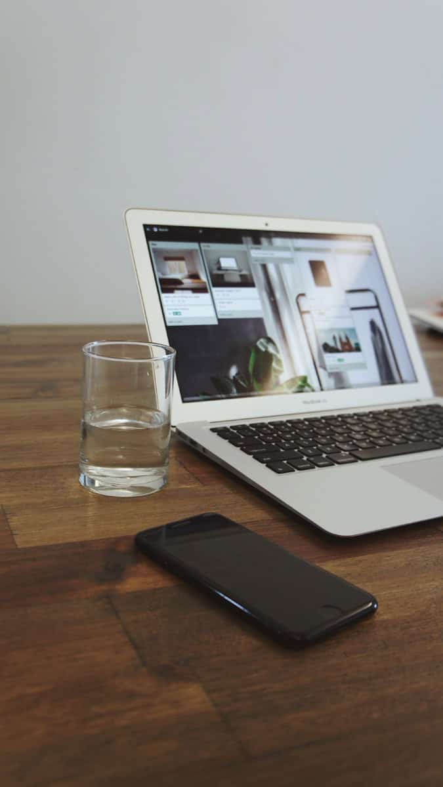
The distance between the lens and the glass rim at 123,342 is 870 mm.
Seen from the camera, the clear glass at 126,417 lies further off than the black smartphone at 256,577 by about 123 mm.
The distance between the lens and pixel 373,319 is 1122 mm.
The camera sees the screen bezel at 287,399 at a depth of 1031 mm.
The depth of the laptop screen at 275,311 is 1060 mm.
